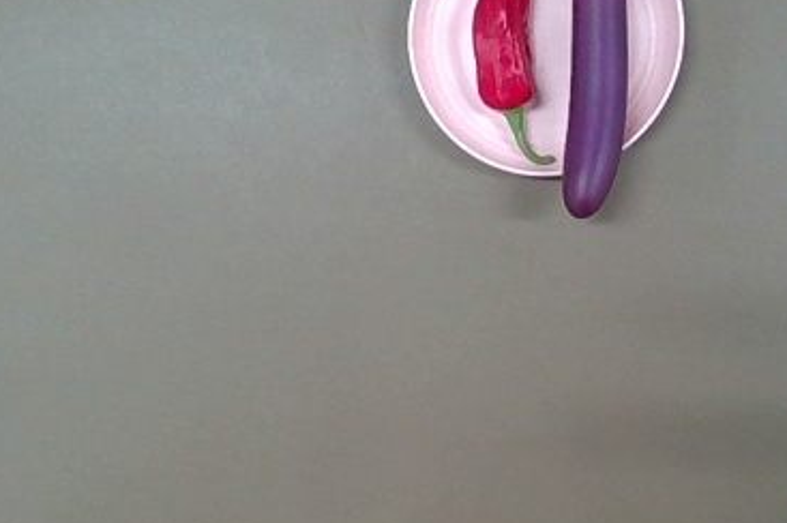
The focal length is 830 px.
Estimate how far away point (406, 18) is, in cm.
62.4
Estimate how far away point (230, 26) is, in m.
0.629
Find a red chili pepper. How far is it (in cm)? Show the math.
Position in the image: (502, 54)
Edges: (475, 45), (528, 38)
Size in pixels = √((528 - 475)² + (45 - 38)²) = 53 px
Real size ≈ 3.8 cm
Distance from the camera = focal length · real size / size in pixels = 830 · 3.8 / 53 = 59.5 cm
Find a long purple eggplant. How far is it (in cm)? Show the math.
Position in the image: (599, 97)
Edges: (572, 26), (626, 28)
Size in pixels = √((626 - 572)² + (28 - 26)²) = 54 px
Real size ≈ 3.6 cm
Distance from the camera = focal length · real size / size in pixels = 830 · 3.6 / 54 = 55.3 cm
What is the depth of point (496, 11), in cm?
58.1
